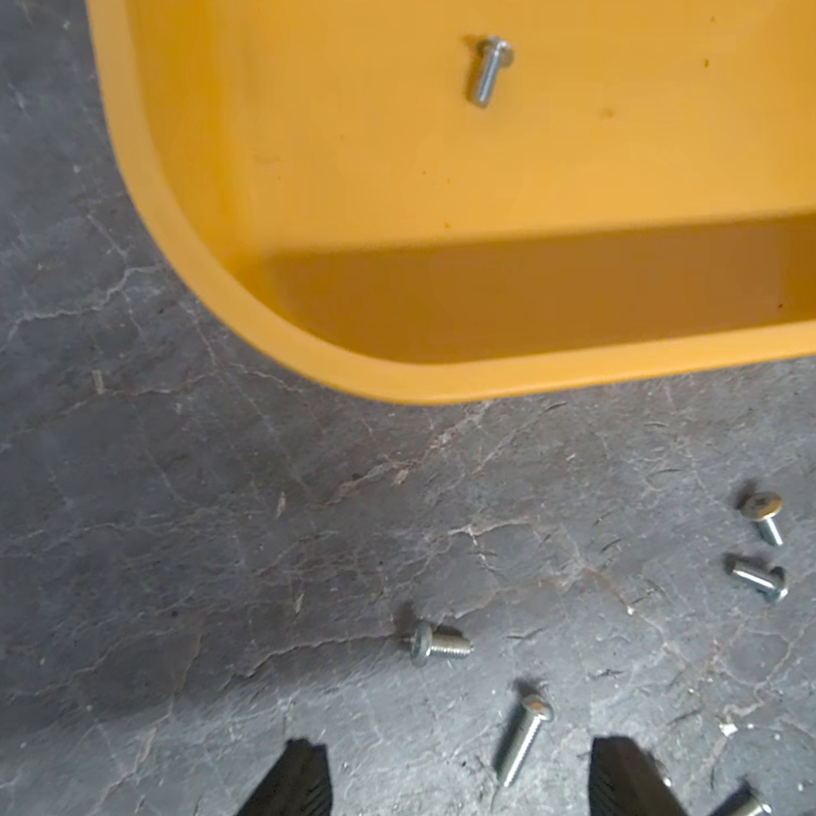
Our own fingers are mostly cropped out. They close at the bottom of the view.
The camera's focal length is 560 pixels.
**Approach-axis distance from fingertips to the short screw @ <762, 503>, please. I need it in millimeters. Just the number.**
85

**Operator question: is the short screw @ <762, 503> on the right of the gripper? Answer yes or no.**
yes

